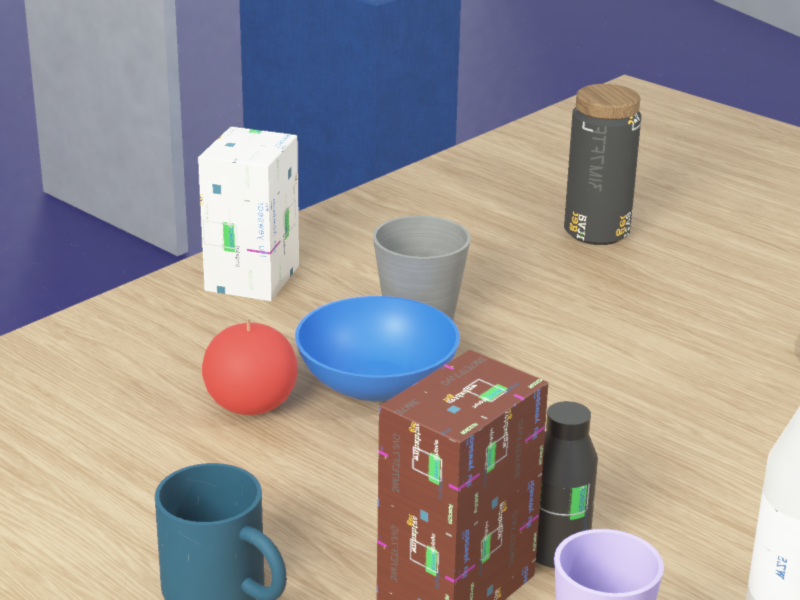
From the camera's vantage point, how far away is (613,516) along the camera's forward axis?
1.16 meters

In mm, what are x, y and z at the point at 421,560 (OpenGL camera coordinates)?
(14, -170, -1019)

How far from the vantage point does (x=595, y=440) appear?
125.0cm

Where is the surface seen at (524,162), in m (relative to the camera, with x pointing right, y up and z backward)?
(0.139, 0.153, -1.743)

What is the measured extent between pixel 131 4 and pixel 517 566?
238.8cm

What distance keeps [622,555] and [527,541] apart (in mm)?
114

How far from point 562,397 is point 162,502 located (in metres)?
0.39

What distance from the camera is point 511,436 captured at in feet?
3.29

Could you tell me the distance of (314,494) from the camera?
3.864 ft

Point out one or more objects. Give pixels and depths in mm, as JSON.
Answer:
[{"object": "jar", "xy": [602, 164], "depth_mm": 1514}, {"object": "box", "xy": [249, 212], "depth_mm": 1408}]

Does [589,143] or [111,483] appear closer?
[111,483]

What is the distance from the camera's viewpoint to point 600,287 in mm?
1482

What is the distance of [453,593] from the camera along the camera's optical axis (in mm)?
1010

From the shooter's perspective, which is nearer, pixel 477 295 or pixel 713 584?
pixel 713 584

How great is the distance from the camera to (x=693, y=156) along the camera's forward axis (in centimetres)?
176.7

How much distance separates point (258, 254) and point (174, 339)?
113 mm

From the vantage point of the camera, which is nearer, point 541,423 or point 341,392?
point 541,423

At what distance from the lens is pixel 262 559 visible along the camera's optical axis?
1067 mm
